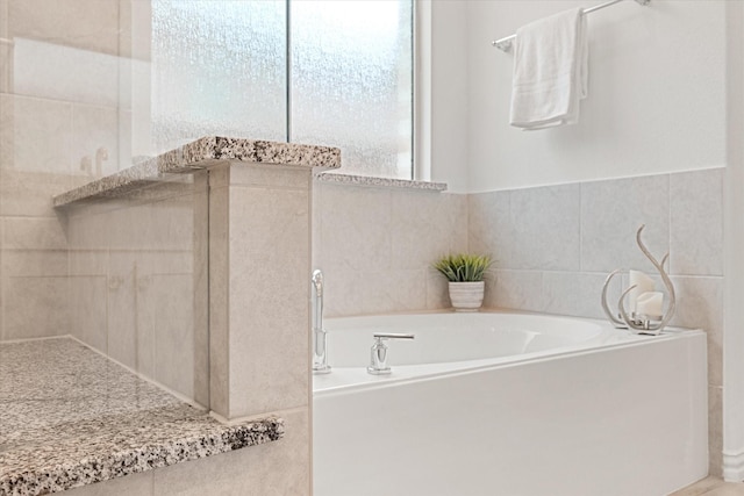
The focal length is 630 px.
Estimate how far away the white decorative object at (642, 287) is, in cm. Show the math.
Edge pixels: (633, 269), (633, 312)
True size ~ 15.2 cm
Apparent size = 312 - 269 = 43 px
Depth = focal length * true size / apparent size = 630 * 15.2 / 43 = 222.7 cm
